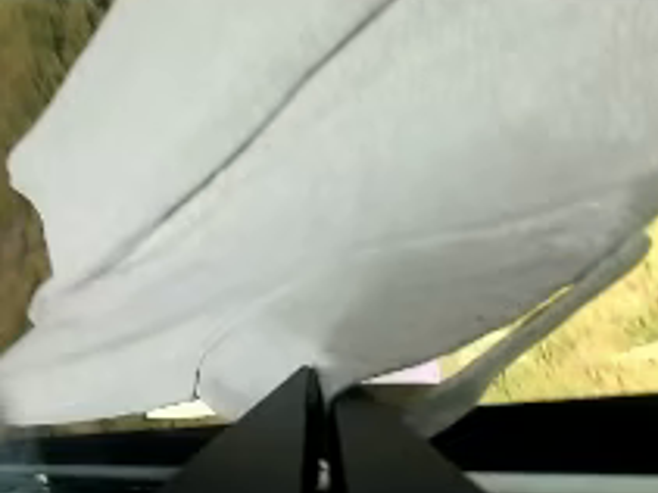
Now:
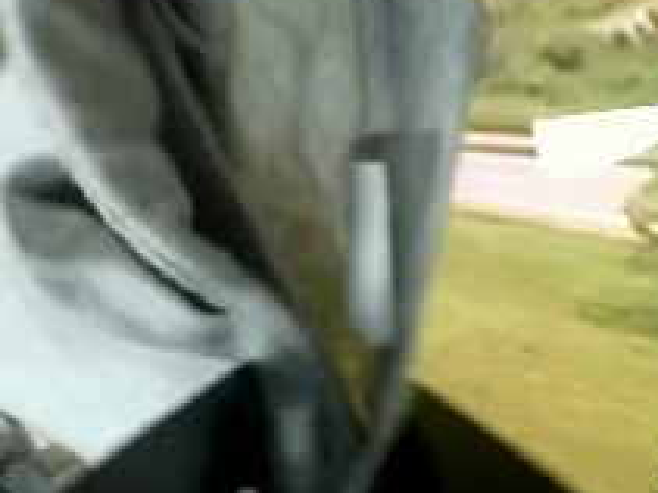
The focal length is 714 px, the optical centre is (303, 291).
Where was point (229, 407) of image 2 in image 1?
on the gripper
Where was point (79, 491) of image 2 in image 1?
on the gripper
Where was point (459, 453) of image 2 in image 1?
on the gripper
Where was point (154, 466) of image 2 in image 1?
on the gripper
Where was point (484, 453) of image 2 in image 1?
on the gripper
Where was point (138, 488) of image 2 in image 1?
on the gripper
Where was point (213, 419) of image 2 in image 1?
on the gripper
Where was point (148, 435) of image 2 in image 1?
on the gripper
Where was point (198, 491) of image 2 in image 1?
on the gripper
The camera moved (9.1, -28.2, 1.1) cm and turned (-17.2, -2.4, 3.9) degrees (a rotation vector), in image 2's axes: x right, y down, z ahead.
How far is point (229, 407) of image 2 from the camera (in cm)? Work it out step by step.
In image 1: it moves with the camera, so can't triangulate
Depth ~ 14.1 cm
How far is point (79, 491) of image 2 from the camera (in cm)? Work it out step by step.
In image 1: it moves with the camera, so can't triangulate
Depth ~ 10.3 cm
